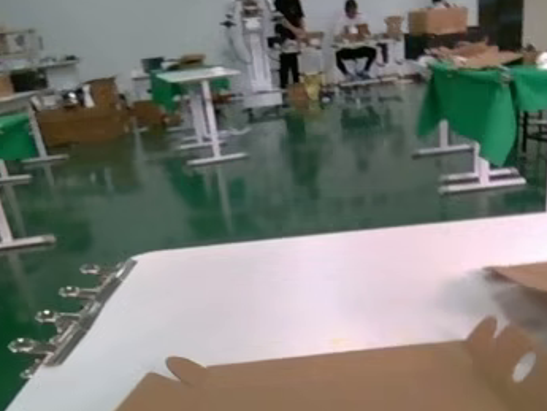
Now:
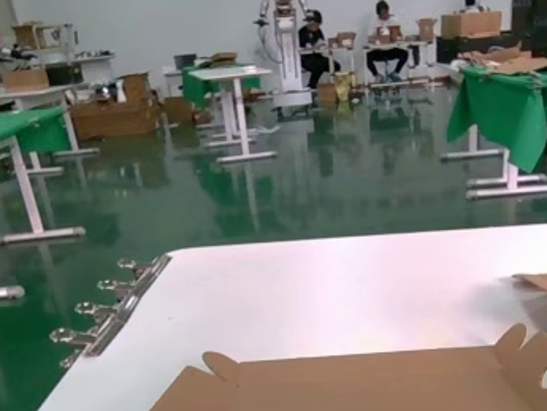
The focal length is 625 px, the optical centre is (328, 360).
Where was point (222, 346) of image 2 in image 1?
[188, 351]
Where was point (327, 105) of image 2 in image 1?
[297, 105]
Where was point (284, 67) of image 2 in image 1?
[253, 68]
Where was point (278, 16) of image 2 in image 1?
[245, 17]
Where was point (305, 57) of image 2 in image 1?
[274, 58]
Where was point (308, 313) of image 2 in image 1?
[276, 313]
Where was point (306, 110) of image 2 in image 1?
[277, 110]
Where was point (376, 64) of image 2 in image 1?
[345, 62]
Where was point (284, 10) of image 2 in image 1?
[251, 10]
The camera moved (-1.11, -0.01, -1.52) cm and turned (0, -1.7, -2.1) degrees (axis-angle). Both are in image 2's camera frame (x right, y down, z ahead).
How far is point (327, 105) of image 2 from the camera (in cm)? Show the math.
Same point in image 1: (297, 105)
Lens distortion: small
With the camera's turn undone = (297, 105) rotated by (0, 1.7, 2.1) degrees = (325, 105)
Shift in x = 325 − 327 = -2 px, too small to triangulate
Depth ≈ 560.8 cm
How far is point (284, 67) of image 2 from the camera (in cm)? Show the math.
Same point in image 1: (253, 68)
Lens distortion: small
With the camera's turn undone = (253, 68) rotated by (0, 1.7, 2.1) degrees = (282, 67)
Shift in x = 282 − 284 = -2 px, too small to triangulate
Depth ≈ 521.3 cm
